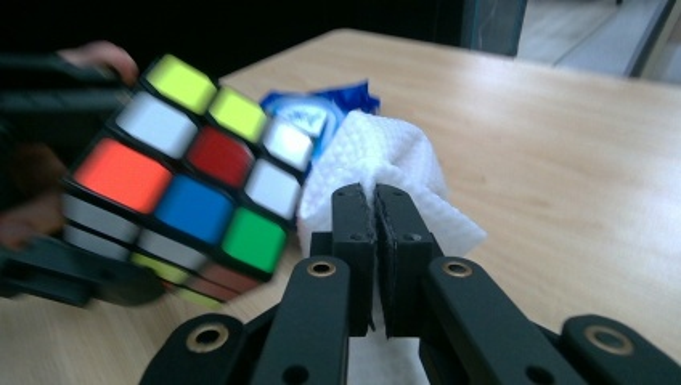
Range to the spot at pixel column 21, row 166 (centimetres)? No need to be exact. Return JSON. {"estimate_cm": 15}
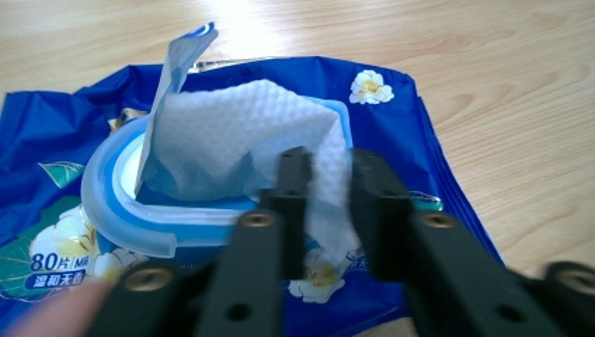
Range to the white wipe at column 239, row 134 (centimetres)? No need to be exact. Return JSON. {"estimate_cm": 11}
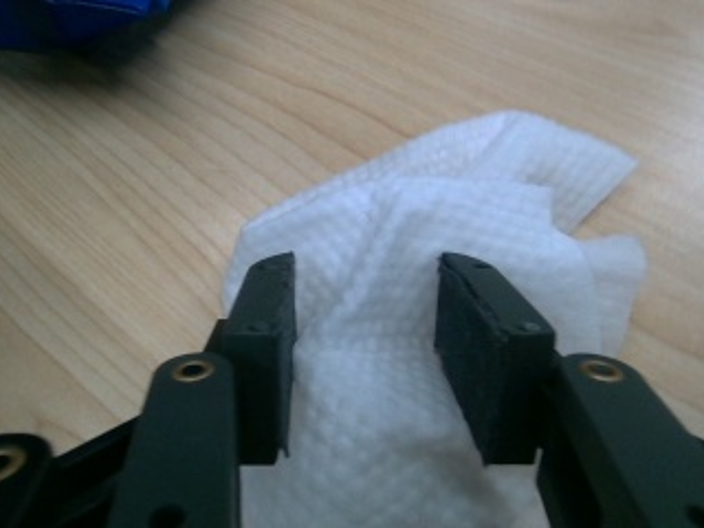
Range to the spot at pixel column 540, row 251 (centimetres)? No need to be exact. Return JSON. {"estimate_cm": 10}
